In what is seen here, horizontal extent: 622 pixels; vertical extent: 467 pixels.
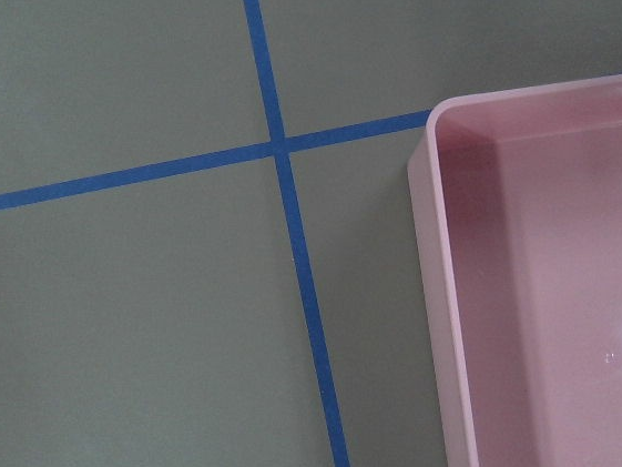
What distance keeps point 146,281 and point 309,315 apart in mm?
112

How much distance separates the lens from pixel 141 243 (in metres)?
0.346

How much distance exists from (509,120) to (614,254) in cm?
12.9

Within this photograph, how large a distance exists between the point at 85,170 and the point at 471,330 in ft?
0.918

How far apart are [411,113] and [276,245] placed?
0.415 ft

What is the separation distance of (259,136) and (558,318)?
0.234 m

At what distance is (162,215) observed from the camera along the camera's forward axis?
346 mm

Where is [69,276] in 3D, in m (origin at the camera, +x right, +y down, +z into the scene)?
(-0.163, 0.029, 0.346)

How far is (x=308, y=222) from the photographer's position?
34.7 centimetres

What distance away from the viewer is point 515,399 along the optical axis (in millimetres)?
345

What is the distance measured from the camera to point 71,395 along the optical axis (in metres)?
0.347

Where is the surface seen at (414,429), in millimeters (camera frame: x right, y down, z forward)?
(70, 133, 347)

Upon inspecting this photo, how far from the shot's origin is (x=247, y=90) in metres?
0.346

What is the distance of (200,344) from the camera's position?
13.65 inches

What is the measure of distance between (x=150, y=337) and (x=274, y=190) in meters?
0.130

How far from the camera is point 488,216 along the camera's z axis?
1.131 ft

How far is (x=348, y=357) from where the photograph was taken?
0.347 meters

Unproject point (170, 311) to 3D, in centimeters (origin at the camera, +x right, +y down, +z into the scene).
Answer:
(-9.5, 5.2, 34.7)
